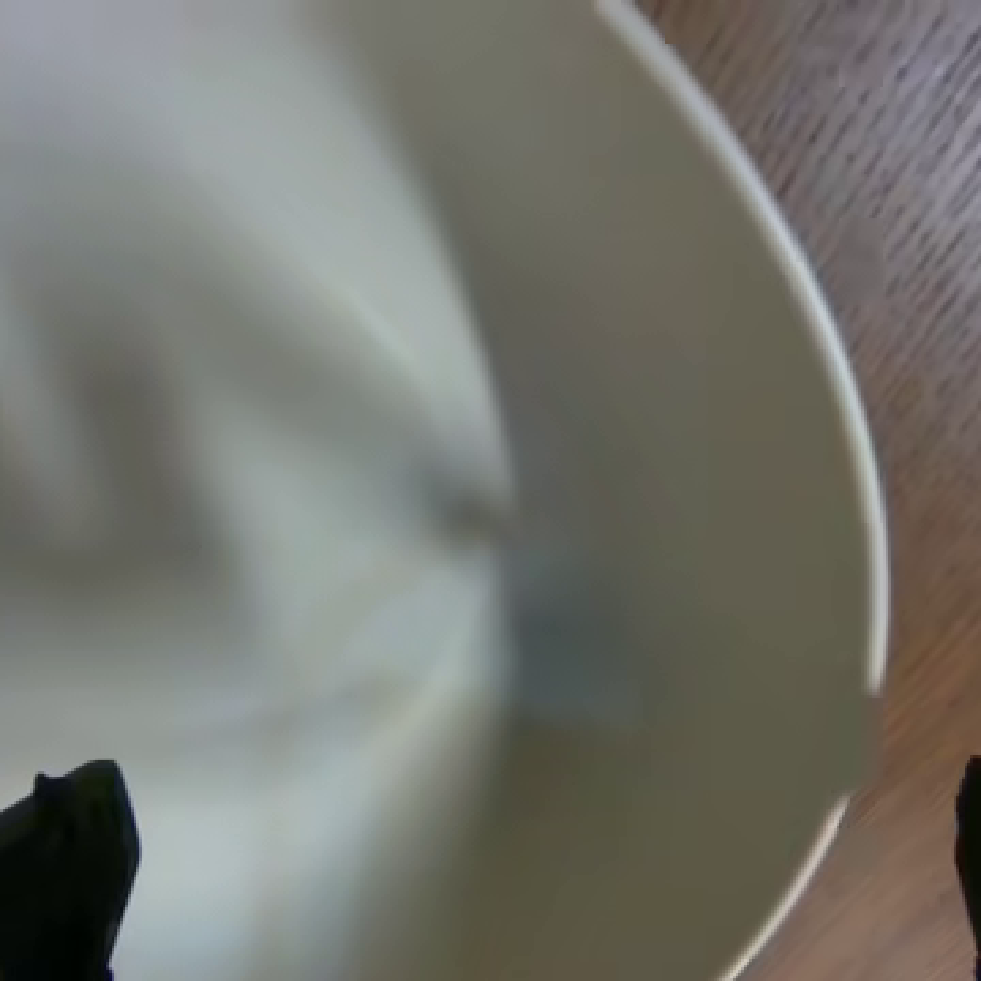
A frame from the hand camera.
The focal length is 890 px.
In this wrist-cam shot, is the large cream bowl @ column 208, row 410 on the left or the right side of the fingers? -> Left, judging by the image.
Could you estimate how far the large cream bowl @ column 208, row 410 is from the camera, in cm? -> It's 12.5 centimeters away.
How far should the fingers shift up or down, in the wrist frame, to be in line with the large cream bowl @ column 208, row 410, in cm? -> You need 2.9 centimeters up.
